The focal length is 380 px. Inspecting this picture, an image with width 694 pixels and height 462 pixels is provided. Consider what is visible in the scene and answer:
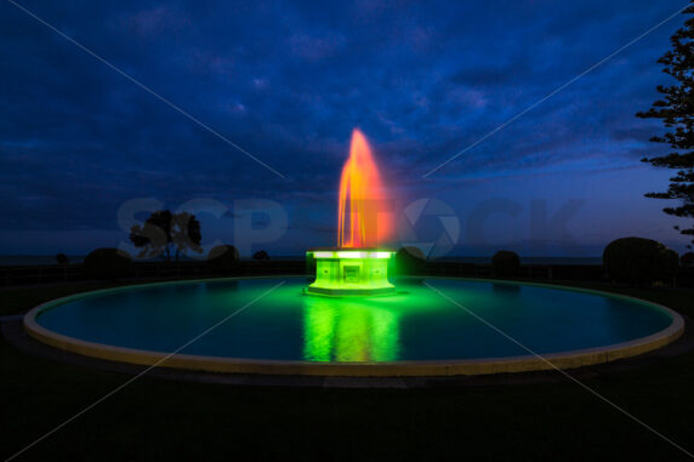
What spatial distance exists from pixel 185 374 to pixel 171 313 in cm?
900

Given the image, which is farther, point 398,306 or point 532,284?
point 532,284

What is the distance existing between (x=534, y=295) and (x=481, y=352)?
46.1ft

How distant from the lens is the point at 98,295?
70.1 feet

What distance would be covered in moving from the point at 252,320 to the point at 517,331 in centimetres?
878

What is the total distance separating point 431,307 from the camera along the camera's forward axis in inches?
644

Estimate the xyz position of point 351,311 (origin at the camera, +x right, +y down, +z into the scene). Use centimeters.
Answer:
(19, 332, 1585)

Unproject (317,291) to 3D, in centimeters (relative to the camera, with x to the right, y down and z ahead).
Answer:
(-164, 336, 2119)

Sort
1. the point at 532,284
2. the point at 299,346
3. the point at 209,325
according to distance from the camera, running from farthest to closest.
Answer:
the point at 532,284 → the point at 209,325 → the point at 299,346

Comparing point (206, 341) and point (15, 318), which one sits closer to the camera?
point (206, 341)

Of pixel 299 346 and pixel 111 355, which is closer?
pixel 111 355

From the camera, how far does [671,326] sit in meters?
10.4

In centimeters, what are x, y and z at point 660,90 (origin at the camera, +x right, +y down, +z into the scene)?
(1930, -868, 2297)

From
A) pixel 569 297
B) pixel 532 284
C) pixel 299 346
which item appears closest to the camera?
pixel 299 346

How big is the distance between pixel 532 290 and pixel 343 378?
20417 mm

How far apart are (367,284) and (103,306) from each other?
12.7 meters

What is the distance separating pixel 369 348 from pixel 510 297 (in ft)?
43.1

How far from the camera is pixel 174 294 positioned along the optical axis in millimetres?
22207

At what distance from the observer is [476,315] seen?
14.2 metres

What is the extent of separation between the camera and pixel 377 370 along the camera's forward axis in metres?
7.07

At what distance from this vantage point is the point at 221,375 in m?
7.20

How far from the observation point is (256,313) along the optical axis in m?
15.0

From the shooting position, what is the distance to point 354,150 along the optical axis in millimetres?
24012
